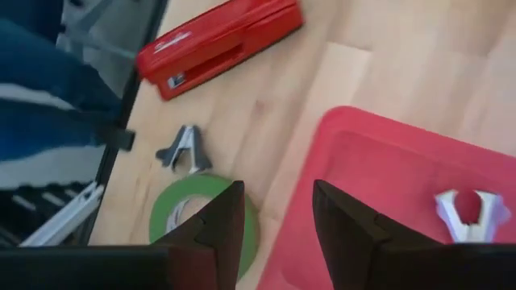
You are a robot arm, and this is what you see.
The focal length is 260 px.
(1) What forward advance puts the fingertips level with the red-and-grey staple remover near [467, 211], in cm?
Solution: I'd say 9.4 cm.
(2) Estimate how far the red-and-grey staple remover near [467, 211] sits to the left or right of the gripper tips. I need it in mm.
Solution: 172 mm right, approximately.
